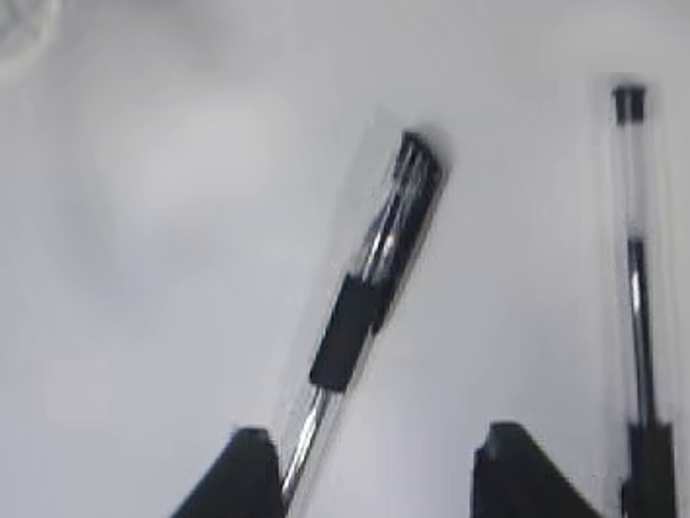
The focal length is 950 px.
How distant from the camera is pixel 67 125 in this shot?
249mm

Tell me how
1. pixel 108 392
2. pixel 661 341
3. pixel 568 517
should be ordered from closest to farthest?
pixel 568 517, pixel 661 341, pixel 108 392

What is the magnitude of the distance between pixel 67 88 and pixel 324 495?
0.124 metres

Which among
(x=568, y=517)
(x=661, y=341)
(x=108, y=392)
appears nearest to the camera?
(x=568, y=517)

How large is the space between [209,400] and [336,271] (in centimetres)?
4.8

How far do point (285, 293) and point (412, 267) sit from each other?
0.108 ft

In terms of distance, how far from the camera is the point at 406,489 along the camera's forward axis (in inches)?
9.61

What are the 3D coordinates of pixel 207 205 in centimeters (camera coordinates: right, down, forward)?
(-3.5, -1.4, 24.5)

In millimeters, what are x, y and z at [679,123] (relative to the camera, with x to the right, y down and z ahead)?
(79, -32, 225)

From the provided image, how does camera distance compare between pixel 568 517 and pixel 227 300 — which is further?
pixel 227 300

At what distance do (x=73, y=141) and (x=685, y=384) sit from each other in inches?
6.49

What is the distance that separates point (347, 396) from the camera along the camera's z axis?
0.801 feet

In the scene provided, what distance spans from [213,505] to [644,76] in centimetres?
16.9

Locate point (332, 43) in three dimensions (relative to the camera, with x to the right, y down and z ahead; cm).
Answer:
(-0.3, -5.3, 23.6)

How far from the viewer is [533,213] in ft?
0.761

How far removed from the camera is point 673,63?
224mm

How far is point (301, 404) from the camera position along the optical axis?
0.246 meters

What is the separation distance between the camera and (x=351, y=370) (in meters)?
0.238

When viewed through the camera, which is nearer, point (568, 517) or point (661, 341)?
point (568, 517)

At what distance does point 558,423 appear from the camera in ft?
0.775

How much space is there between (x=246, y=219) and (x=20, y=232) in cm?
6.0

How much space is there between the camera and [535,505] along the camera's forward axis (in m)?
0.094
